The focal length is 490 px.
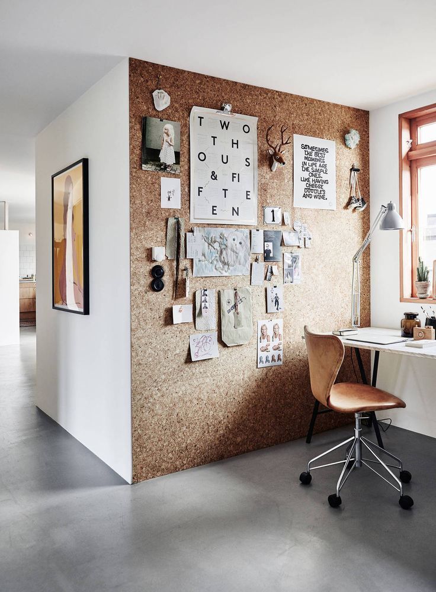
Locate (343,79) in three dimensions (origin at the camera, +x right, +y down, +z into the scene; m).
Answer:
(0.85, -1.46, 3.27)

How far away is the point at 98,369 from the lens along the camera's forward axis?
3.34 metres

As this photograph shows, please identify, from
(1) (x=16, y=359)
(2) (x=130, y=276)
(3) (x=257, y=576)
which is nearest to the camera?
(3) (x=257, y=576)

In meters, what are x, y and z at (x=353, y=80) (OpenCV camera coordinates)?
(0.92, -1.47, 3.32)

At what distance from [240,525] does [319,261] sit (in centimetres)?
208

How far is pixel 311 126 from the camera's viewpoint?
3.70 meters

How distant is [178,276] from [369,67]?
1.80 meters

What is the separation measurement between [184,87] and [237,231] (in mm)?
975

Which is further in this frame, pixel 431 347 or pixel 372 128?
pixel 372 128

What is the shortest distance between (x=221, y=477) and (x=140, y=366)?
2.82 ft

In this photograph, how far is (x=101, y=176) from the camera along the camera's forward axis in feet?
10.6

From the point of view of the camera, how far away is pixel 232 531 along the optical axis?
239 cm

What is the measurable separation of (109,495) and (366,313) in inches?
99.2

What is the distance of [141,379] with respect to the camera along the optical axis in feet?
9.70

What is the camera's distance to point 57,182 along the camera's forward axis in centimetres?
393

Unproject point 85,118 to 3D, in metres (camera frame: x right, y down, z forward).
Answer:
(-0.94, -1.27, 3.45)

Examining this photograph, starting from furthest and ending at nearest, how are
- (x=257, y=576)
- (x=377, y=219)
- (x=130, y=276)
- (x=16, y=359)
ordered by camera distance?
(x=16, y=359) → (x=377, y=219) → (x=130, y=276) → (x=257, y=576)

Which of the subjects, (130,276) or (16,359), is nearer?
(130,276)

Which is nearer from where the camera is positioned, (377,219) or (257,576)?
(257,576)

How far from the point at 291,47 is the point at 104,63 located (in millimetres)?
1121

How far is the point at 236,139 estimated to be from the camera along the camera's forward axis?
130 inches

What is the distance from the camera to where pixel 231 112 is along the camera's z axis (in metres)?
3.27

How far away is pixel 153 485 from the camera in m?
2.92
